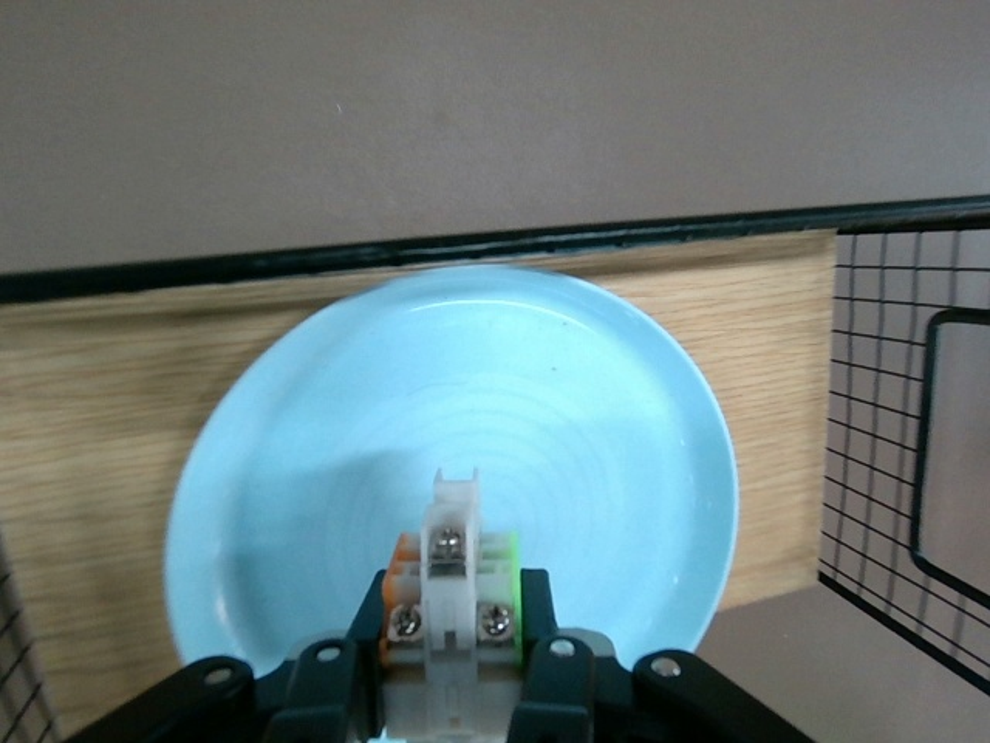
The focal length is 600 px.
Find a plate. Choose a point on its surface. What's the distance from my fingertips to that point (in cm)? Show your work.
Where the fingertips would meet: at (462, 605), depth ≈ 16.4 cm
Plate: at (531, 378), depth ≈ 23.9 cm
Ahead = object depth - fingertip depth = 23.9 - 16.4 = 7.5 cm
Right of the fingertips ≈ 2.3 cm
Down from the fingertips ≈ -6.2 cm
Distance = sqrt(ahead^2 + right^2 + down^2) = sqrt(7.5^2 + 2.3^2 + (-6.2)^2) = 10.0 cm
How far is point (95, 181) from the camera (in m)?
0.294
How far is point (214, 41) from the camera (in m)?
0.295
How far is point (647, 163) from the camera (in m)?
0.368
